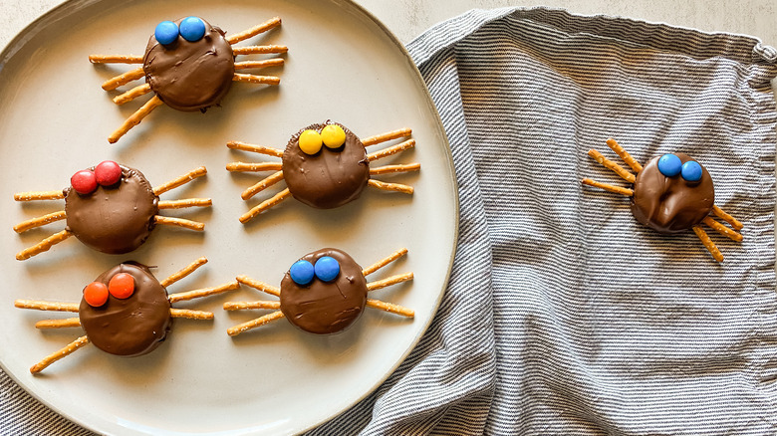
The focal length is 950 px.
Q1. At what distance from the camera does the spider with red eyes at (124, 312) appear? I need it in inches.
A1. 19.2 in

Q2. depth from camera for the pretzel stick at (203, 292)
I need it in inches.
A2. 19.8 in

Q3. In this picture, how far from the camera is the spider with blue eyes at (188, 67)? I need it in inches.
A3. 19.4 in

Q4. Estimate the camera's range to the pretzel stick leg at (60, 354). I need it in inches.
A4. 19.6 in

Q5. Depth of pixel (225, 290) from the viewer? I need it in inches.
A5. 20.0 in

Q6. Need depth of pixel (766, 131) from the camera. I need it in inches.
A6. 22.1 in

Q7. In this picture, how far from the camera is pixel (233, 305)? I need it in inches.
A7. 19.8 in

